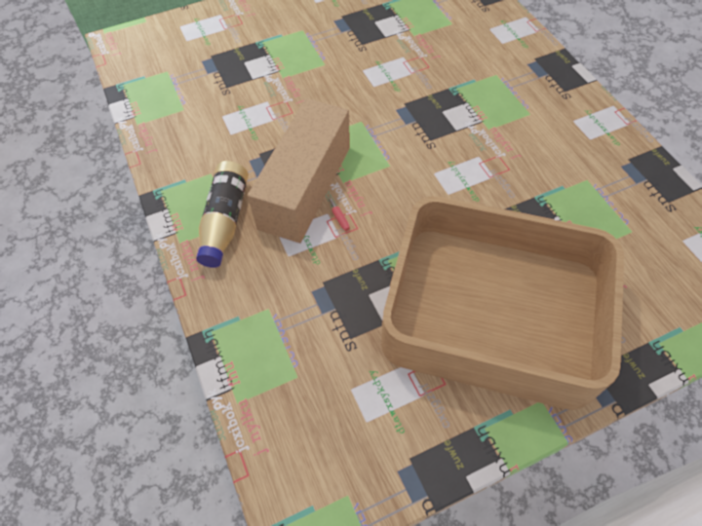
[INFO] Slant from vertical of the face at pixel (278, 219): 0 degrees
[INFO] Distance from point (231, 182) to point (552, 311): 16.4 inches
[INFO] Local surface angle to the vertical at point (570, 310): 90 degrees
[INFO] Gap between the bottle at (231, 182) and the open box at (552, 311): 8.1 inches
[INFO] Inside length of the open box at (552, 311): 8.7 inches
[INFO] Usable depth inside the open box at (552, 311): 2.4 inches
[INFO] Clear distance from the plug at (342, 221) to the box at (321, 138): 0.3 inches
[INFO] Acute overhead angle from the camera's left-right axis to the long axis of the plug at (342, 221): 64 degrees
